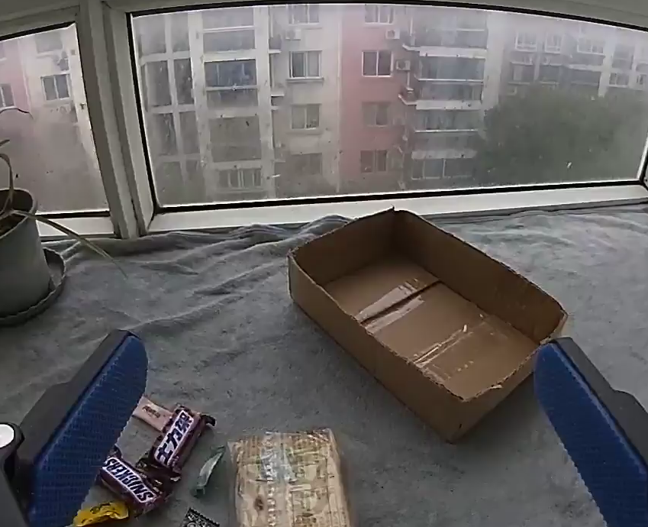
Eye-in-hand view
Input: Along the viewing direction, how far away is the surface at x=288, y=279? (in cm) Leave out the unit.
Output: 55.5
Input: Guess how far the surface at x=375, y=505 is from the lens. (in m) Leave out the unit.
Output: 0.326
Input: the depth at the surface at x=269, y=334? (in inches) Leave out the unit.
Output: 18.9
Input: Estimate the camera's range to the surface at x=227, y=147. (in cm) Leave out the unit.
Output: 60.4
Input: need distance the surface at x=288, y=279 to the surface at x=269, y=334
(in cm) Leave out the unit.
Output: 9.2
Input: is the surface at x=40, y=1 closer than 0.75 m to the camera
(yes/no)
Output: Yes.
